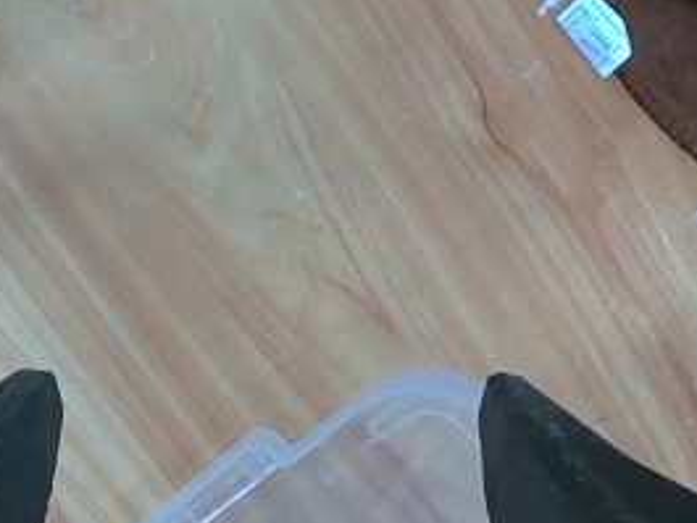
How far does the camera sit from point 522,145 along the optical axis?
324mm

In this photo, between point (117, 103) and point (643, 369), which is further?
point (643, 369)

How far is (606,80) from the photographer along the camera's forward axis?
326 millimetres

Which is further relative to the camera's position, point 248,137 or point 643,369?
point 643,369

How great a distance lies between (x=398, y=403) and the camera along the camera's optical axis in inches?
12.65

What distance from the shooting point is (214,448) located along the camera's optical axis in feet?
1.028

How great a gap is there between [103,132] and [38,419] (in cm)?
18.0

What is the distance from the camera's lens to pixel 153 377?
31.0 centimetres

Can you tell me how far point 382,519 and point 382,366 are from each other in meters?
0.048

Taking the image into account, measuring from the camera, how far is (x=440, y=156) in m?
0.321

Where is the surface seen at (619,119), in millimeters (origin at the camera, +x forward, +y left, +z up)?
(329, -86, 45)

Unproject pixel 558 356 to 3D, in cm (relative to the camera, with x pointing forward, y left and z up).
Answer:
(32.8, -6.7, -3.0)

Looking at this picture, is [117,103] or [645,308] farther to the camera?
[645,308]

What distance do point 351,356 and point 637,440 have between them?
9.8 centimetres

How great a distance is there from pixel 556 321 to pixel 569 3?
0.101 metres

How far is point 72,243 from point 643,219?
179 millimetres

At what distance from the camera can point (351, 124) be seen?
0.316m

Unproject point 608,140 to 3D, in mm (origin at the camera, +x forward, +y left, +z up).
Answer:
(328, -83, 38)

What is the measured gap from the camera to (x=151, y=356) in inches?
12.18

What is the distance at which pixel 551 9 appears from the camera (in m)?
0.324
